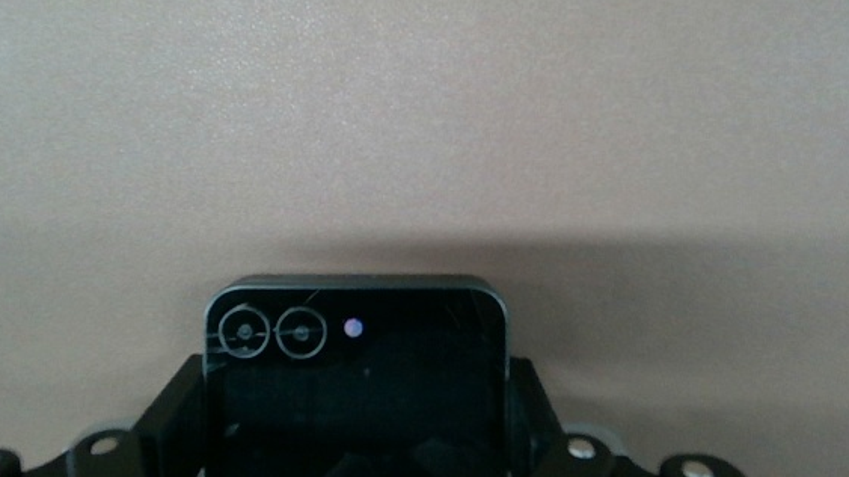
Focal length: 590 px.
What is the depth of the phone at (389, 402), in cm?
13.5
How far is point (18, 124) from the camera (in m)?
0.158
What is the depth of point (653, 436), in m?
0.147
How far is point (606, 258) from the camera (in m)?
0.148
